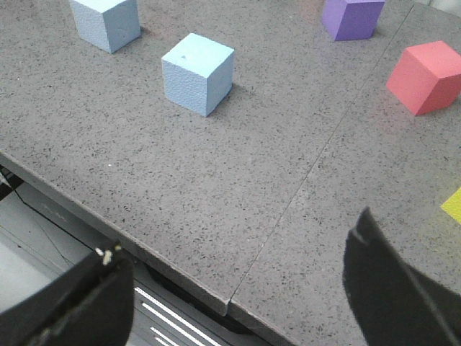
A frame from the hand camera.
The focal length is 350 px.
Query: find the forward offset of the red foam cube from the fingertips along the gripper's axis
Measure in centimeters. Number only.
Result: 33.6
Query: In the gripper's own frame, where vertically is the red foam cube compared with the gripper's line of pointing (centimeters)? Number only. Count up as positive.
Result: 1.6
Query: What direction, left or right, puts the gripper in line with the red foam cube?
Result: right
